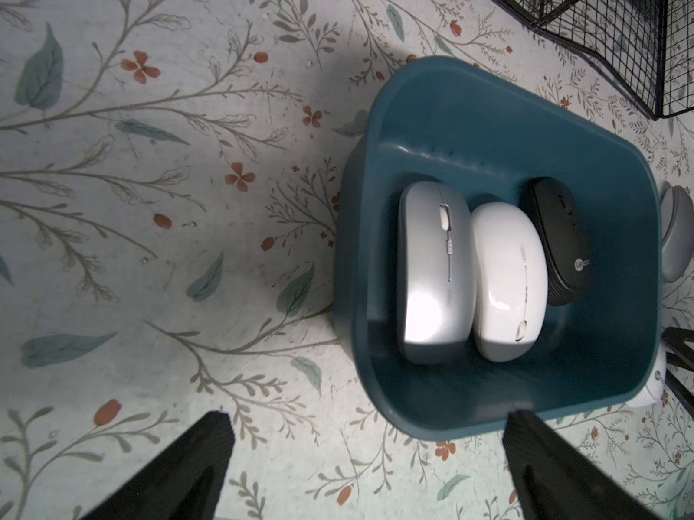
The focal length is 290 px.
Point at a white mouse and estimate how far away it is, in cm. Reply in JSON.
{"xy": [510, 306], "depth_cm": 19.8}
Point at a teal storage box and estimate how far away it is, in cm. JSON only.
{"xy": [458, 128], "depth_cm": 18.2}
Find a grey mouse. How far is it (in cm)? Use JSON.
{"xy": [435, 258], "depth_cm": 17.5}
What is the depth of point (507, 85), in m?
0.149
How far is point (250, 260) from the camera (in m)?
0.158
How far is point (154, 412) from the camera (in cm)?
13.9
